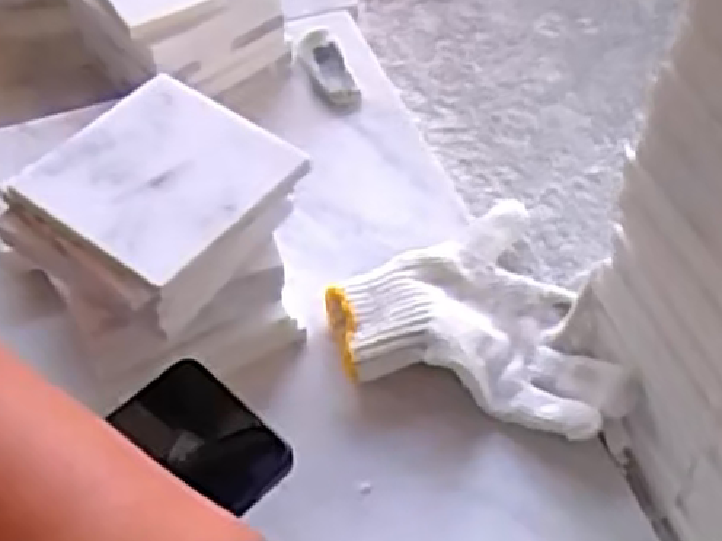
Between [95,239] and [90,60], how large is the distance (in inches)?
11.52

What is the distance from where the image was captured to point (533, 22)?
76.8 cm

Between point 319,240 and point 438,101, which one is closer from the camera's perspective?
point 319,240

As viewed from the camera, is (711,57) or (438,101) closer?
(711,57)

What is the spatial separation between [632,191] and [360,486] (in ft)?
0.65

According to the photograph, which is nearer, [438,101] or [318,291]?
[318,291]

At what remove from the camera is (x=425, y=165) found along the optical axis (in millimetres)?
665

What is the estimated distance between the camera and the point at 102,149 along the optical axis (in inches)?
19.92

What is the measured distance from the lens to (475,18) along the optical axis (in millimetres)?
771

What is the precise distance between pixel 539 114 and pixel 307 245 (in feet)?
0.67

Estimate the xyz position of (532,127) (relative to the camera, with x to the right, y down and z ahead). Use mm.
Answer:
(118, -99, 711)

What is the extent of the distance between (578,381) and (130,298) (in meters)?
0.23

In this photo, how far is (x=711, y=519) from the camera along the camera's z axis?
0.48 m

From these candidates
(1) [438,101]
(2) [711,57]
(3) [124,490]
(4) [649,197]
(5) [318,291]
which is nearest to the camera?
(3) [124,490]

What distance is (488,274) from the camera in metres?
0.60

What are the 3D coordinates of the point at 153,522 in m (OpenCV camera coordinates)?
(-0.053, 0.065, 0.281)

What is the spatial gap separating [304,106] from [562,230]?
19.1 centimetres

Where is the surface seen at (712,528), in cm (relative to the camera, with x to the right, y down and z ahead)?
(16.0, 11.7, 48.1)

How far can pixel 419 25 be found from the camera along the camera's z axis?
771 mm

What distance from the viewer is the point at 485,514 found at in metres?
0.52

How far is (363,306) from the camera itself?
1.854 ft

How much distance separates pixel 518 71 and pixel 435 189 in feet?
0.48

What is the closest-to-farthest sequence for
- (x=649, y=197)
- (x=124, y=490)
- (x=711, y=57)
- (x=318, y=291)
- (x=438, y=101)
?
(x=124, y=490) → (x=711, y=57) → (x=649, y=197) → (x=318, y=291) → (x=438, y=101)
